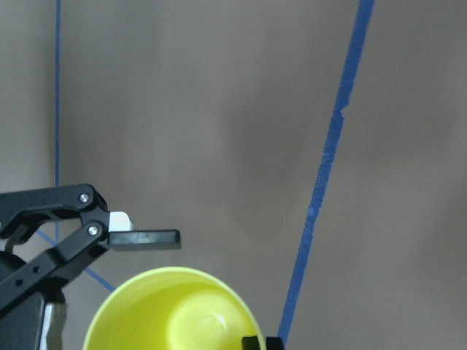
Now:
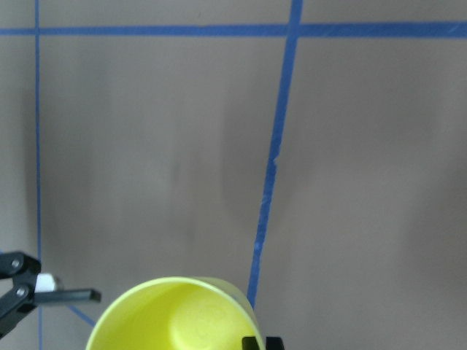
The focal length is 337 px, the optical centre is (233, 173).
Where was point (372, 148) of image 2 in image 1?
out of view
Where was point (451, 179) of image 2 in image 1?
out of view
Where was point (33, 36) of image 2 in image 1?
out of view
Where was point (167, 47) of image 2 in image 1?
out of view
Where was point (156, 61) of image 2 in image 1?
out of view
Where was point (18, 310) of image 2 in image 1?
moved
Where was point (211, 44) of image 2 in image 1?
out of view
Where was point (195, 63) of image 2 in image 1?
out of view
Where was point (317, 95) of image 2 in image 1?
out of view
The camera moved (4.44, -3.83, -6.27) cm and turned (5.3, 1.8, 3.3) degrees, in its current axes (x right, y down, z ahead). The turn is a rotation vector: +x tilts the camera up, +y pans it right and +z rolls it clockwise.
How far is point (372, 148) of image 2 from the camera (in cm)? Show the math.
Same point in image 1: out of view, so can't triangulate
Estimated depth ≈ 25.7 cm
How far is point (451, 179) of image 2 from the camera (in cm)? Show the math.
Same point in image 1: out of view, so can't triangulate
Estimated depth ≈ 23.1 cm
